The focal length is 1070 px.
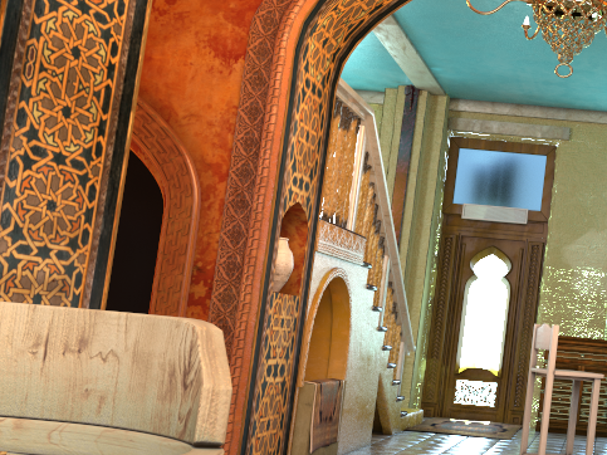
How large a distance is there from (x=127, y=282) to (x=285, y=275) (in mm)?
1274

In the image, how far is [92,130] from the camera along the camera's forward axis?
202 inches

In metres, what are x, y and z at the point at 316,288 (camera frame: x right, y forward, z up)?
(0.12, 8.67, -0.48)

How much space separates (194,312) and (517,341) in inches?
319

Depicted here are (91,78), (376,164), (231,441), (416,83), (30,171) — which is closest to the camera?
(30,171)

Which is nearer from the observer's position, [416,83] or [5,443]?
[5,443]

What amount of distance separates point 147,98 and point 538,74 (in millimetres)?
6553

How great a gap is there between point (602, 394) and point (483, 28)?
205 inches

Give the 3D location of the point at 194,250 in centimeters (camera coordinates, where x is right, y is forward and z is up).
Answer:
(-67, 754, -16)

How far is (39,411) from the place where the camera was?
67.9 inches

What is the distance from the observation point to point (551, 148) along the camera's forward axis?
14.8 m

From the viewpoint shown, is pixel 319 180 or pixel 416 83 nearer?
pixel 319 180

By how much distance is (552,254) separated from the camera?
1450 centimetres

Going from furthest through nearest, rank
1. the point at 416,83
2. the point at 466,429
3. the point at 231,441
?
the point at 416,83 → the point at 466,429 → the point at 231,441

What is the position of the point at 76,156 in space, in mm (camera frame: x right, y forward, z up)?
(-916, 5034, 299)

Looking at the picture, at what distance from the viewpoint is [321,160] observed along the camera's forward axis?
8406 mm

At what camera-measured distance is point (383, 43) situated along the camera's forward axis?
12567 mm

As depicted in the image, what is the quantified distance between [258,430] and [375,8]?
3.19 metres

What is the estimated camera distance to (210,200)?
24.8 feet

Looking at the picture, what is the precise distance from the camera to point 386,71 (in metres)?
14.1

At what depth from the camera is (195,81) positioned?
25.2 ft

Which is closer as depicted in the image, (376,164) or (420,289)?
(376,164)

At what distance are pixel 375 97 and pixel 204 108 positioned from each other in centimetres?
796
